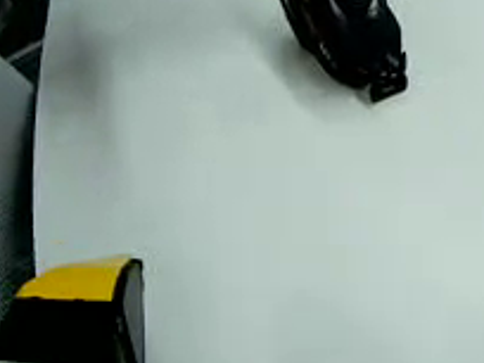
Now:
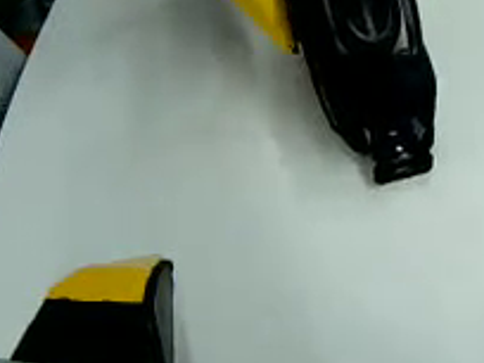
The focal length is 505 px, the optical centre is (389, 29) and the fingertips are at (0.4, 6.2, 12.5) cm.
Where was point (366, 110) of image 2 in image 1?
[357, 55]
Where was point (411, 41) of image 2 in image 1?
[380, 4]
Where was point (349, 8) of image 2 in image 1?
out of view
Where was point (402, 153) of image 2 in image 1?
[386, 76]
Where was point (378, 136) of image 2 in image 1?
[368, 70]
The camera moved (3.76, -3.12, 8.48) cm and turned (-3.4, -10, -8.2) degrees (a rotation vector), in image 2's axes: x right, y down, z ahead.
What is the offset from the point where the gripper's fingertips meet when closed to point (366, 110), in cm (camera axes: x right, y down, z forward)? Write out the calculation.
In image 1: (357, 55)
Lens distortion: small
Corrected for the turn = (357, 55) rotated by (3.4, 10, 8.2) degrees = (444, 27)
Shift in y = 27 - 110 = -83 px
Pixels from centre = 27 - 29 = -2 px
Depth = (focal length * move down - pixels from centre * move ahead) / shift = (505 * (-3.12) - (-2) * 8.48) / (-83) = (-1575.6 - (-16.96)) / (-83) = -1558.64 / (-83) = 18.8 cm
Right of the camera = (x - centre x) * depth / focal length = (366 - 389) * 18.8 / 505 = -0.9 cm
Down from the camera = (y - centre y) * depth / focal length = (110 - 29) * 18.8 / 505 = 3.0 cm
Offset = (right, down, depth) - fingertips = (-0.9, 3.0, 18.8) - (0.4, 6.2, 12.5) = (-1.3, -3.2, 6.3) cm
If I closed now, would that point be between the fingertips? no
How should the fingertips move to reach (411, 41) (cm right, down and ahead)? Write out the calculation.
In image 1: (380, 4)
Lens distortion: small
Corrected for the turn = (380, 4) rotated by (3.4, 10, 8.2) degrees = (475, -21)
Shift in x = 475 - 411 = 64 px
Pixels from centre = 475 - 389 = 86 px
Depth = (focal length * move right - pixels from centre * move ahead) / shift = (505 * 3.76 - 86 * 8.48) / 64 = (1898.8 - 729.28) / 64 = 1169.52 / 64 = 18.3 cm
Right of the camera = (x - centre x) * depth / focal length = (411 - 389) * 18.3 / 505 = 0.8 cm
Down from the camera = (y - centre y) * depth / focal length = (41 - 29) * 18.3 / 505 = 0.4 cm
Offset = (right, down, depth) - fingertips = (0.8, 0.4, 18.3) - (0.4, 6.2, 12.5) = (0.4, -5.8, 5.8) cm
If I closed now, would that point be between the fingertips? no
